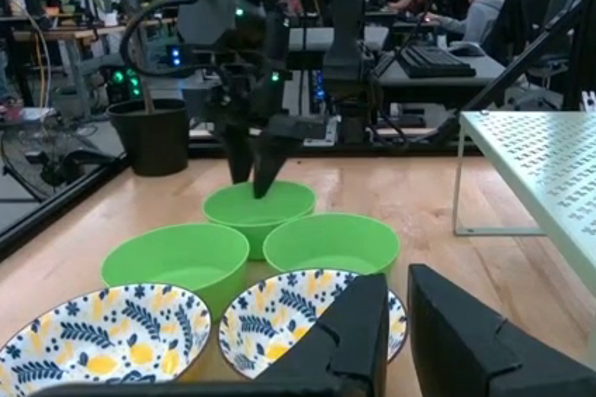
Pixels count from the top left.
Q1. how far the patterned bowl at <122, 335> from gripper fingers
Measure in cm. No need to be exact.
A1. 28

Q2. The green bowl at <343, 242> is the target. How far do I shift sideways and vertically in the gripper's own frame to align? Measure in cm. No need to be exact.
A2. left by 2; down by 14

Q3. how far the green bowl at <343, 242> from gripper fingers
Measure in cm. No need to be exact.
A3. 35

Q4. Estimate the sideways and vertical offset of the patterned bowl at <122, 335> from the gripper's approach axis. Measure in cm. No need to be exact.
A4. left by 17; down by 14

